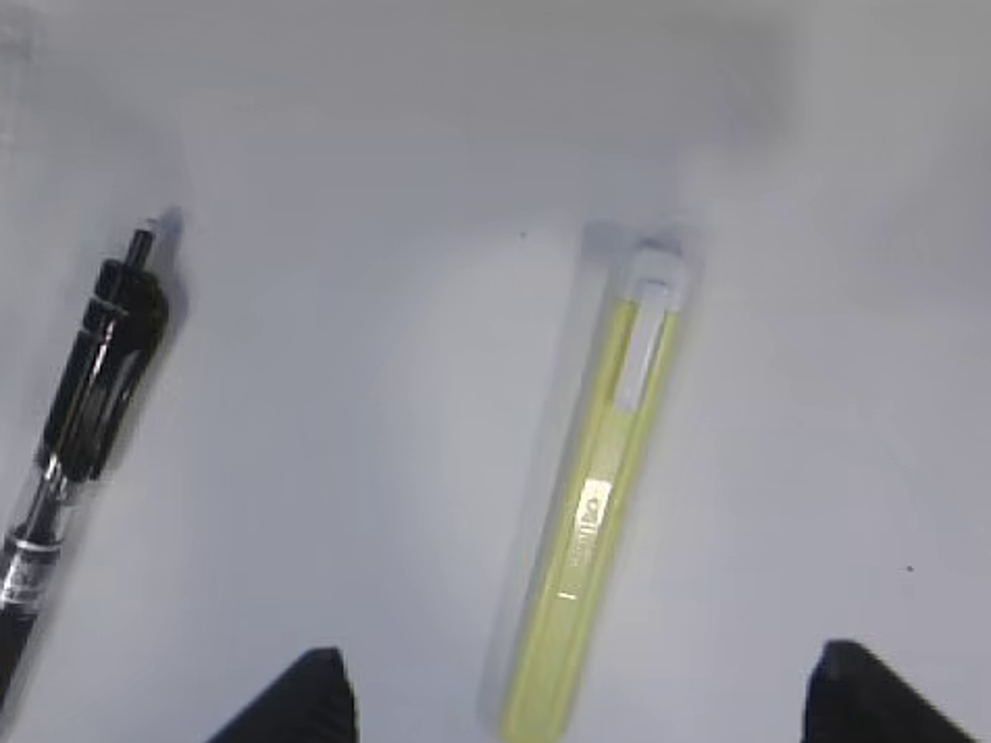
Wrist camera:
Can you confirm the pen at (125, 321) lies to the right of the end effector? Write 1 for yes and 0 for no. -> 0
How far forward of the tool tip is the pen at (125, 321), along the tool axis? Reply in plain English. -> Along the tool axis, the pen at (125, 321) sits beyond the tool tip by 4.6 in.
